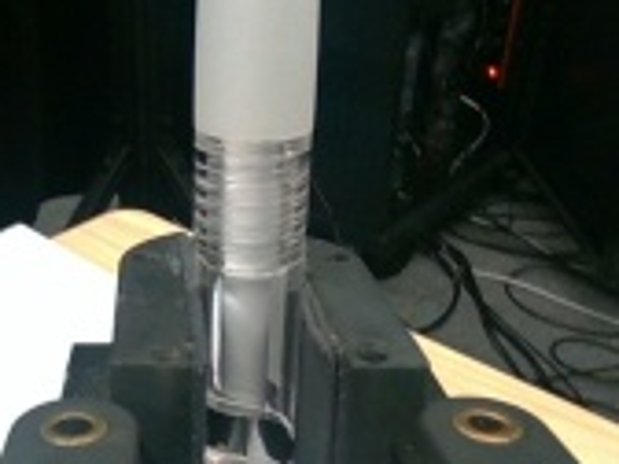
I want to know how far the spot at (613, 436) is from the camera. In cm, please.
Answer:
I'd say 40.8 cm.
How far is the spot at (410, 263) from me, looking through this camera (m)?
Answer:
Close to 1.667 m.
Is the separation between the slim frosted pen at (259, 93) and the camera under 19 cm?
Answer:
Yes.
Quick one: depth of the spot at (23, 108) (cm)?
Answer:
It's about 114.1 cm away.
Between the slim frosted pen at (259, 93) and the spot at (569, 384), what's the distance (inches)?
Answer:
Close to 54.1 in.
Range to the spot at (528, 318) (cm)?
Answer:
About 153.3 cm.
